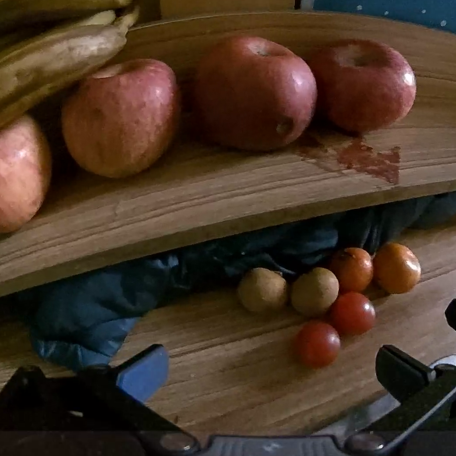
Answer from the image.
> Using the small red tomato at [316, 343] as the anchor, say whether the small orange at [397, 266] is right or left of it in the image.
right
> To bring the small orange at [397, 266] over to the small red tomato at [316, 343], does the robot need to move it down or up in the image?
down
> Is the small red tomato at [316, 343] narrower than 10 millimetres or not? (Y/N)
N.
